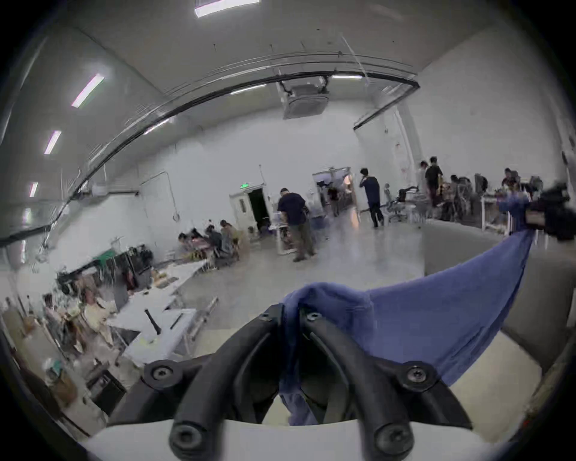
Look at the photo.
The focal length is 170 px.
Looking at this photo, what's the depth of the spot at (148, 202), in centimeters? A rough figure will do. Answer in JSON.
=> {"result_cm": 635}
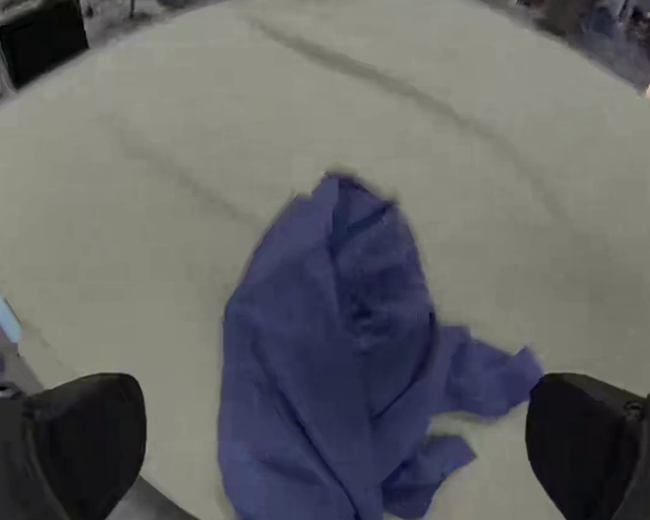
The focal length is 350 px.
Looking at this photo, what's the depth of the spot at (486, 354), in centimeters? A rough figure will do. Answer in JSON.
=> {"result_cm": 27}
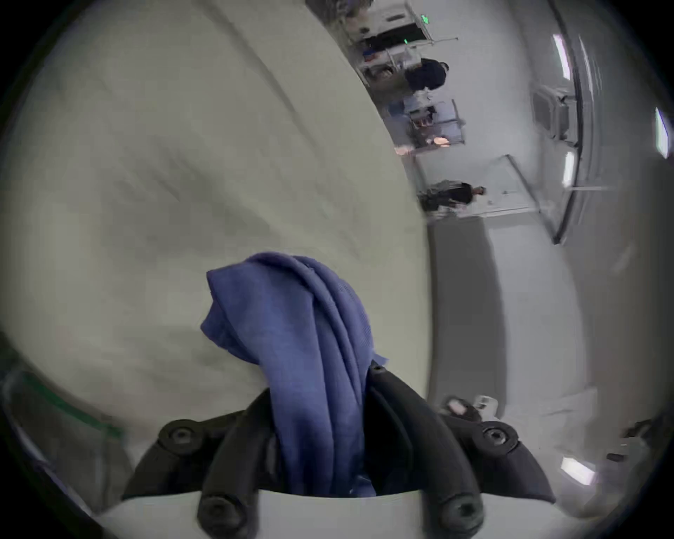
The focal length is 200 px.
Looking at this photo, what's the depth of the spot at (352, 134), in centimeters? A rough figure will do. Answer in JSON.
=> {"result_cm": 60}
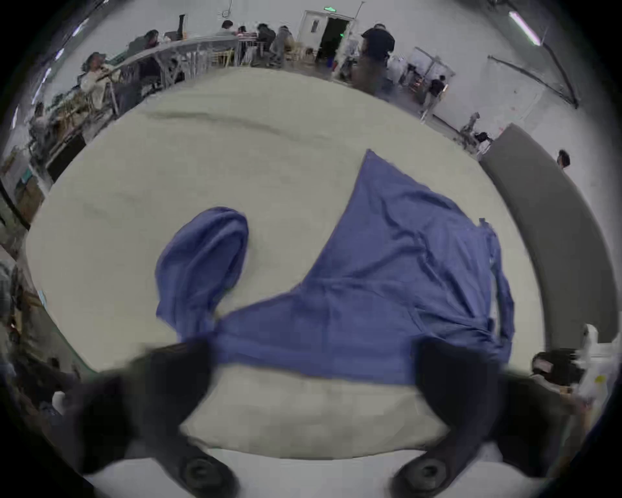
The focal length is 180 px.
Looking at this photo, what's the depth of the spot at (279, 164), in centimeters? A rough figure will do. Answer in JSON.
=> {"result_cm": 30}
